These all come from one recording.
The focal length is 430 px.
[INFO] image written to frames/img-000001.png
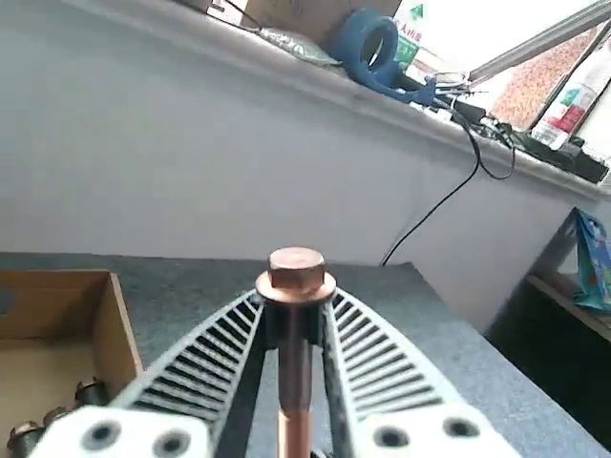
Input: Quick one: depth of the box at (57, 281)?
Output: Around 13.2 inches.
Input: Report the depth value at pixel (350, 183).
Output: 24.7 inches.
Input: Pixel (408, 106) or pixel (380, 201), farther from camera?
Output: Farther: pixel (380, 201)
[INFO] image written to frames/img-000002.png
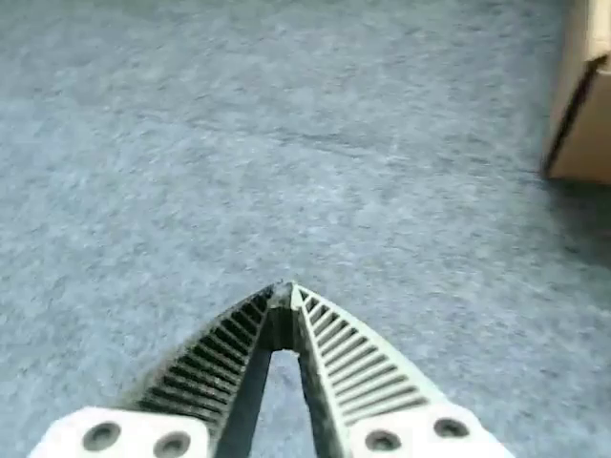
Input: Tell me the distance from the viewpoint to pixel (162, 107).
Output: Close to 12.5 inches.
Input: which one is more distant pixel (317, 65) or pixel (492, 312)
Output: That would be pixel (317, 65).
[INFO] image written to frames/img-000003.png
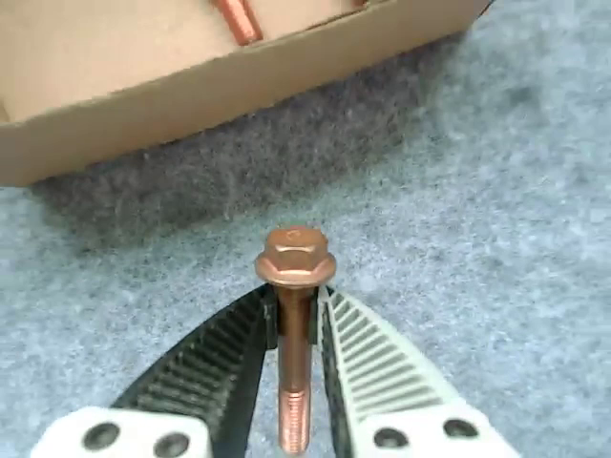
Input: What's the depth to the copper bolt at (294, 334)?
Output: Estimated at 4.5 inches.
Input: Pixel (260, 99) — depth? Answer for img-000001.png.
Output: Somewhere near 19.0 inches.
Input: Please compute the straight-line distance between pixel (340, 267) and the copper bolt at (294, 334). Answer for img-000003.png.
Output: It comes to 2.1 inches.
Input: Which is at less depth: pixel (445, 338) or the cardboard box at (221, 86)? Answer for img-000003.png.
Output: Should be the cardboard box at (221, 86).
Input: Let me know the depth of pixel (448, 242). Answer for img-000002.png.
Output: Pixel (448, 242) sits about 9.1 inches away.
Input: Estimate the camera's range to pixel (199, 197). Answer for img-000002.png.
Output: It's 10.6 inches away.
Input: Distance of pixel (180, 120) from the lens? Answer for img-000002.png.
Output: Pixel (180, 120) sits about 12.1 inches away.
